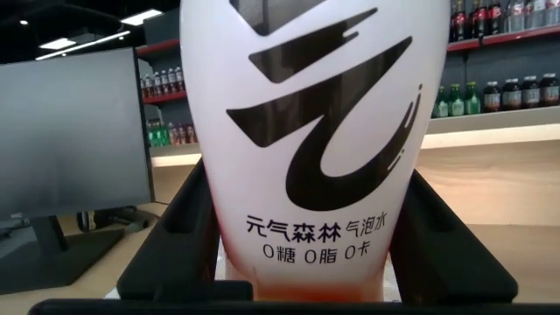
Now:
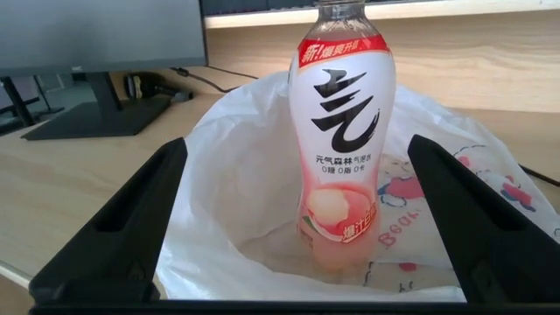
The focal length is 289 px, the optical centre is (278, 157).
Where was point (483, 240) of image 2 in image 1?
on the gripper
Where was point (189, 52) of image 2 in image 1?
[134, 191]
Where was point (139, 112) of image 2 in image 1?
[84, 252]
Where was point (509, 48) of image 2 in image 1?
[440, 165]
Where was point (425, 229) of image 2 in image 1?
out of view
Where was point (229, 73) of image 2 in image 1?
hidden
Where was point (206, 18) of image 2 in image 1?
[153, 157]
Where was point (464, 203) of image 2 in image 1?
on the gripper
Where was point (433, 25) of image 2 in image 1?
hidden
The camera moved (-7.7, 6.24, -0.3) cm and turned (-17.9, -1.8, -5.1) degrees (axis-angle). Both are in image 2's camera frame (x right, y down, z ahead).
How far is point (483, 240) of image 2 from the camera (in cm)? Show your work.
Same point in image 1: it moves with the camera, so can't triangulate
Depth ≈ 7.5 cm
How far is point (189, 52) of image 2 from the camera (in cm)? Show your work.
Same point in image 1: (134, 191)
Lens distortion: small
Without the rotation = (134, 191) rotated by (17.9, 1.8, 5.1) degrees = (144, 87)
Shift in x = 144 - 189 = -45 px
Pixels from centre = 144 - 278 = -134 px
Depth = (focal length · move right - pixels from centre · move ahead) / shift = (289 · (-7.7) - (-134) · (-0.3)) / (-45) = (-2225.3 - 40.2) / (-45) = -2265.5 / (-45) = 50.3 cm
